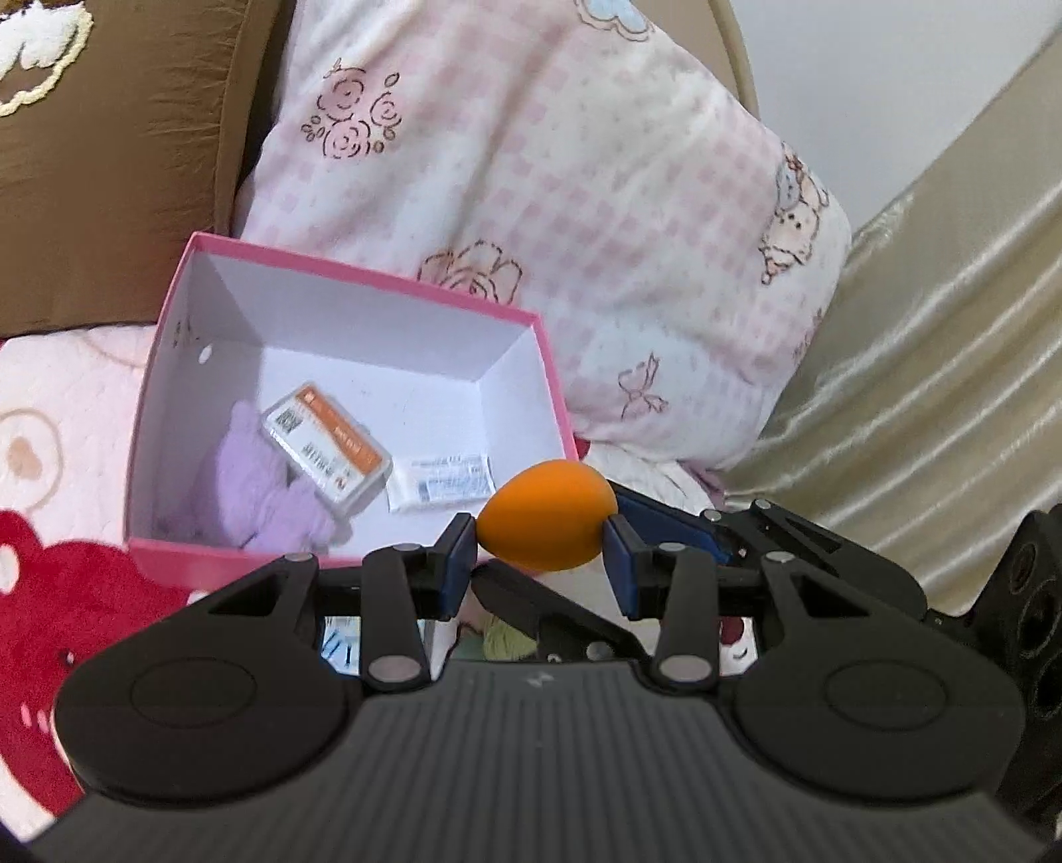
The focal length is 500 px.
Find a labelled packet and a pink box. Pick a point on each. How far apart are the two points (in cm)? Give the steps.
Labelled packet: at (448, 480), depth: about 38.2 cm
Pink box: at (440, 372), depth: about 45.4 cm
Difference in the image plane: about 9.2 cm
Depth difference = 45.4 - 38.2 = 7.2 cm
Straight-line distance = sqrt(difference in the image plane^2 + depth difference^2) = sqrt(9.2^2 + 7.2^2) = 11.7 cm
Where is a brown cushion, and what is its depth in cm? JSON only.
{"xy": [160, 166], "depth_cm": 22.4}
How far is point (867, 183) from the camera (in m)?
0.638
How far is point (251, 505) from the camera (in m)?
0.267
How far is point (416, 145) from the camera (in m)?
0.301
